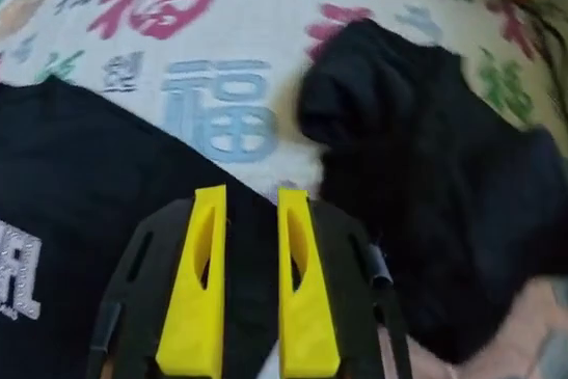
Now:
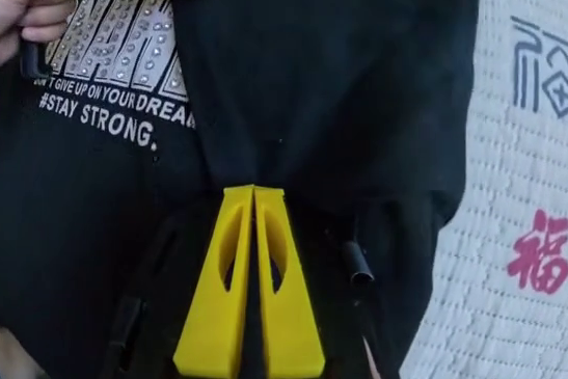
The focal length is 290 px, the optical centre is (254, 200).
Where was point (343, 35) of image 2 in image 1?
[66, 263]
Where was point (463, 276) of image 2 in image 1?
hidden
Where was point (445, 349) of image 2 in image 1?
out of view
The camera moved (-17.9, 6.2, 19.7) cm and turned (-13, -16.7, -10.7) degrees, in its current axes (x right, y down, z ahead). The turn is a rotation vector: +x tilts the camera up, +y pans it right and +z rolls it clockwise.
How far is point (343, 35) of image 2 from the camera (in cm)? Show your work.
Match in image 1: (66, 263)
Lens distortion: too large to triangulate
Depth: about 14.9 cm
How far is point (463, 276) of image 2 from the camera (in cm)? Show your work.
Match in image 1: hidden, so can't triangulate
Depth: about 13.0 cm
